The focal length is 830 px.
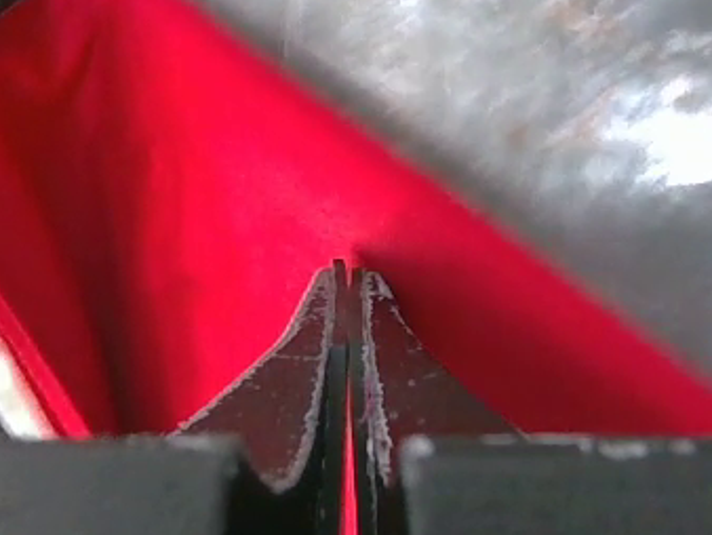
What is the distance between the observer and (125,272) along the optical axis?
206 millimetres

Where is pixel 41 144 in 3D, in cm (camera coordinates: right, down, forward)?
(-7.7, -3.0, 19.9)

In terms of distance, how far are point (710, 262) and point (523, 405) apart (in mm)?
38

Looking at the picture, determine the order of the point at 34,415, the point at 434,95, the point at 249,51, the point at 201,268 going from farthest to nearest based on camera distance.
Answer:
the point at 34,415
the point at 201,268
the point at 249,51
the point at 434,95

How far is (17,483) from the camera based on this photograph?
3.5 centimetres

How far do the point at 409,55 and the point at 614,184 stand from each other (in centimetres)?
4.2

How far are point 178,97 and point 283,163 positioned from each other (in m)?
0.04

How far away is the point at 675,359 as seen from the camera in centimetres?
11.5

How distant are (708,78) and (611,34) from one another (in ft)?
0.05

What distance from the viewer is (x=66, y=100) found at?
196mm

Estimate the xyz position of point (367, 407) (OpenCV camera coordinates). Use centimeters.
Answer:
(0.1, 1.5, 9.0)

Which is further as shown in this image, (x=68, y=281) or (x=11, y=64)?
(x=68, y=281)

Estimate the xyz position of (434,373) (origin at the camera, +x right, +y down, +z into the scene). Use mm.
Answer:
(9, 12, 100)

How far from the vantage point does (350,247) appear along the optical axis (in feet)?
0.50

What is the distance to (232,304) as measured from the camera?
18.2 cm

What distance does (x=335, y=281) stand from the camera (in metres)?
0.14

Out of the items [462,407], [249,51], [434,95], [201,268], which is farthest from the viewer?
[201,268]

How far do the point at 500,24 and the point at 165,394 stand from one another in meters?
0.13

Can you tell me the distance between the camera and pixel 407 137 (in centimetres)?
14.1

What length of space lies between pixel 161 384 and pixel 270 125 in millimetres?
81

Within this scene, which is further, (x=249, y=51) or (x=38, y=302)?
(x=38, y=302)

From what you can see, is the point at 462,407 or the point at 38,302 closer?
the point at 462,407

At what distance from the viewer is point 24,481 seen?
35 mm
